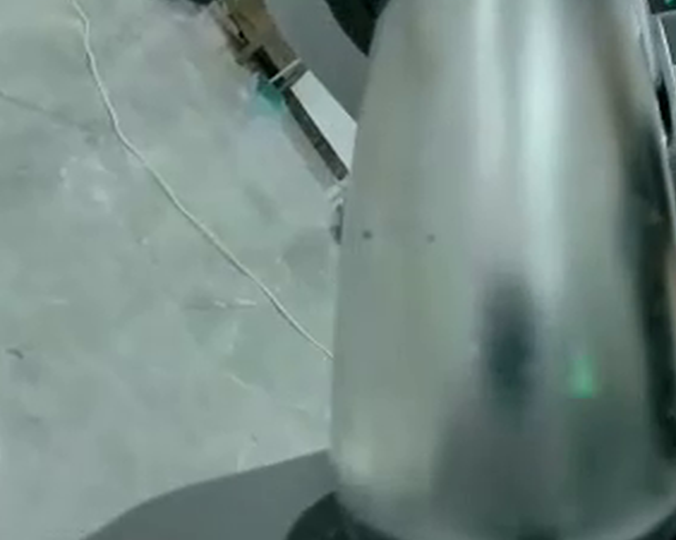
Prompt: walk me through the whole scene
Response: A shiny silver, slightly tapered cylindrical object fills most of the right side, with a dark base and a small green reflection on it. To the left is a pale grey, scuffed floor-like surface with a thin light cord running across it. Some blurry items, including a white piece and a bit of teal, sit near the top, and there's a dark shadow-like shape at the bottom.

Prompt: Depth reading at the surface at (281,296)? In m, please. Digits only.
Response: 0.913

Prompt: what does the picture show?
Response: A close-up of a shiny metallic cylinder-like object in front of a pale, scuffed surface with a thin light cord across it.

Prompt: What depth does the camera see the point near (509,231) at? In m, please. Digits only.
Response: 0.069

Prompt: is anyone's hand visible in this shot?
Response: No, there's no hand in view.

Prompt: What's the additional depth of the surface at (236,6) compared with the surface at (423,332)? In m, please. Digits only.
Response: 2.015

